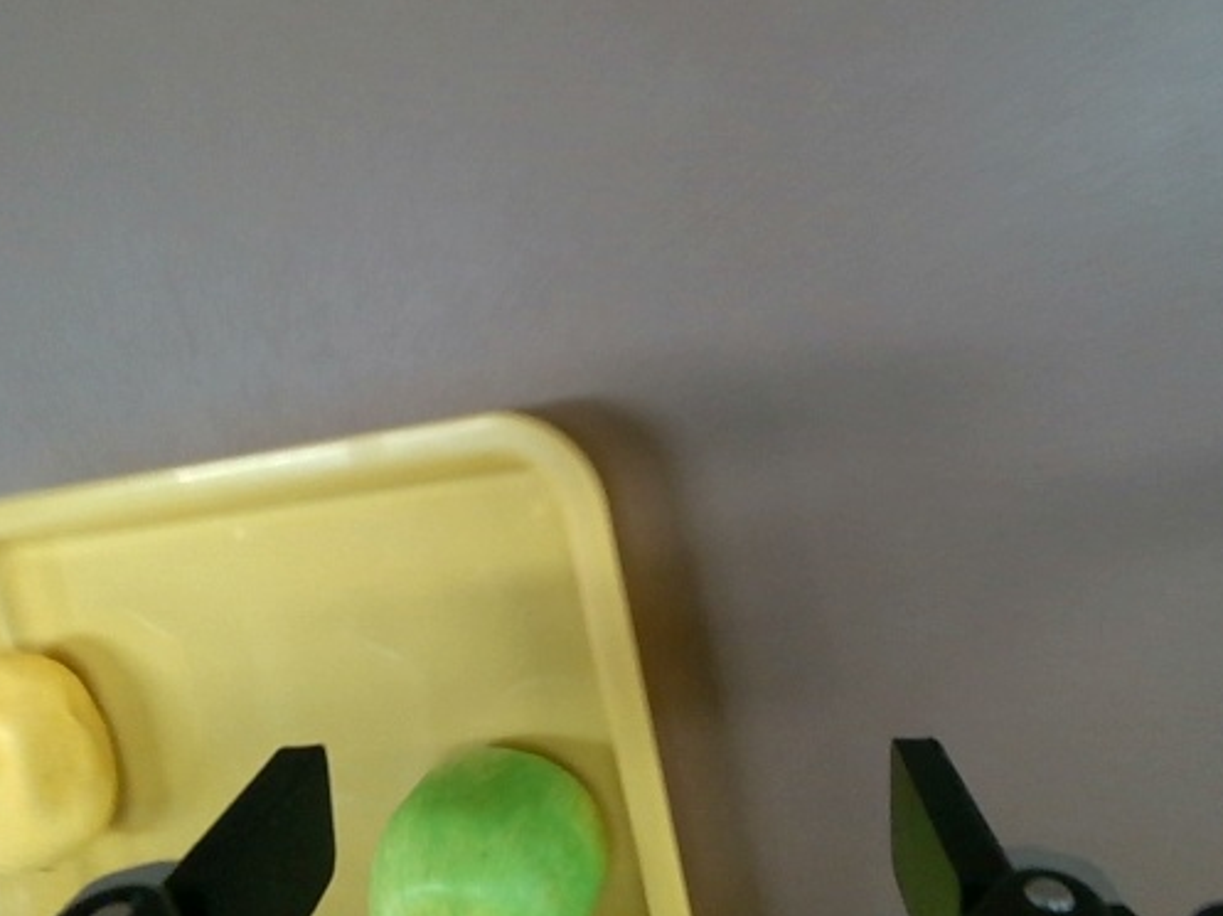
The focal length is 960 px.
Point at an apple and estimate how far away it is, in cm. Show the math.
Location: (483, 867)
Edge pixels: (370, 872), (606, 872)
Apparent span = 606 - 370 = 236 px
True span ≈ 8.0 cm
Distance from the camera = focal length * true span / apparent span = 960 * 8.0 / 236 = 32.5 cm
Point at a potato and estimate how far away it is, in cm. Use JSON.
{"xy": [23, 752], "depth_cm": 36.9}
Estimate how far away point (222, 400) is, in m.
0.38
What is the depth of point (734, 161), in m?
0.31
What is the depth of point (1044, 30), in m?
0.28
